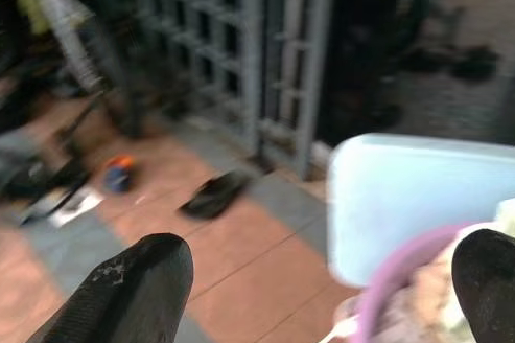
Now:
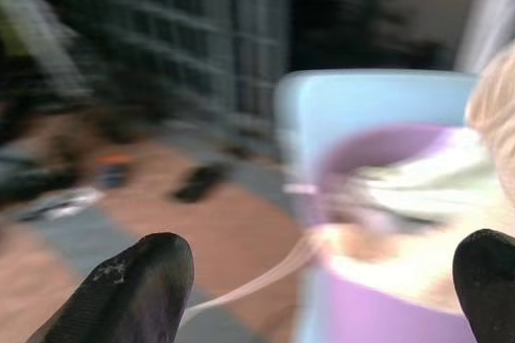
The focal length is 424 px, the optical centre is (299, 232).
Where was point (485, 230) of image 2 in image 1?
on the gripper
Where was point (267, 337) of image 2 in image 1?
out of view
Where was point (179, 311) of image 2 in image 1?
on the gripper
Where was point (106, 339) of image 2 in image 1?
on the gripper
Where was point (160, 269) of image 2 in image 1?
on the gripper
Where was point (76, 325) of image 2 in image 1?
on the gripper
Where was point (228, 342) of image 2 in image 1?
out of view
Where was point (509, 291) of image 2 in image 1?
on the gripper
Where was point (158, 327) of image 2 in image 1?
on the gripper
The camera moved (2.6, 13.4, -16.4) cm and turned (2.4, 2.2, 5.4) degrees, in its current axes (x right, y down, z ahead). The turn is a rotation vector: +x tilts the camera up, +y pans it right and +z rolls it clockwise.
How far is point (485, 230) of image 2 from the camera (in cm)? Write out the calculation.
Match in image 1: it moves with the camera, so can't triangulate
Estimated depth ~ 9.7 cm
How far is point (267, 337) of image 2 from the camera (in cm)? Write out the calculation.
Match in image 1: out of view, so can't triangulate
Estimated depth ~ 100.8 cm
